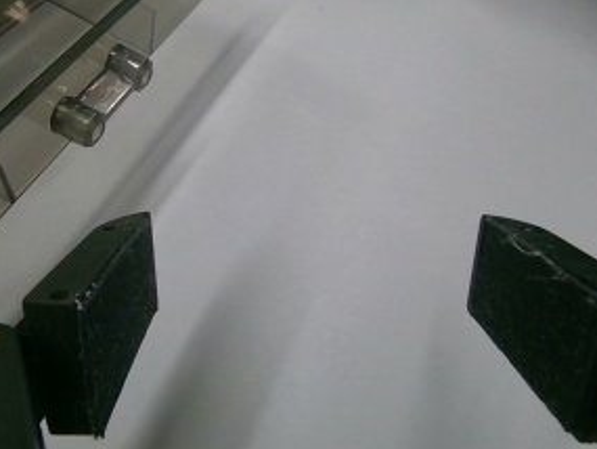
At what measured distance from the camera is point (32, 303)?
0.208 ft

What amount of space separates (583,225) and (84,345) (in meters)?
0.22

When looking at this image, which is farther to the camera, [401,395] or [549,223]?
[549,223]

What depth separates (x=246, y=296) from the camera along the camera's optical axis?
153 millimetres

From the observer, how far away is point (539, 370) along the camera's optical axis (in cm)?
8.3

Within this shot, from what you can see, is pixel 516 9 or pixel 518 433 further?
pixel 516 9

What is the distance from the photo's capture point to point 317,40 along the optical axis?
0.23m

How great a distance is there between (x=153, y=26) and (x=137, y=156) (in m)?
0.05

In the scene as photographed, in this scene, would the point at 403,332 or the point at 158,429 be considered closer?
the point at 158,429

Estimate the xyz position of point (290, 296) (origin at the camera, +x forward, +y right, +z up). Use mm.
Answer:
(157, -3, -25)

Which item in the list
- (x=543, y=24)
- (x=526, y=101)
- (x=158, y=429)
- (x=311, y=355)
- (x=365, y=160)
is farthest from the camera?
(x=543, y=24)

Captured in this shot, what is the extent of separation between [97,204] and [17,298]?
41 mm

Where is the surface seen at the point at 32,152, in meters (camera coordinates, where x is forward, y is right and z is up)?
(0.116, -0.070, 0.019)

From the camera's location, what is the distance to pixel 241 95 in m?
0.20

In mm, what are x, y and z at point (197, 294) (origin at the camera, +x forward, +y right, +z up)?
(149, -33, -23)

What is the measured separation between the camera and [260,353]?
14.4 centimetres

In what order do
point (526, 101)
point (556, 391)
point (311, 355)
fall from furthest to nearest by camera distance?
1. point (526, 101)
2. point (311, 355)
3. point (556, 391)

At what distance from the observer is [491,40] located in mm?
267

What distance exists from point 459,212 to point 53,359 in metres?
0.17

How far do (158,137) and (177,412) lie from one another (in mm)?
104

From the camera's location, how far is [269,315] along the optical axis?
0.15 metres

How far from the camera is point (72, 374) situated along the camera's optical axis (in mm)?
66

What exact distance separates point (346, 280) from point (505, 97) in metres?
0.15
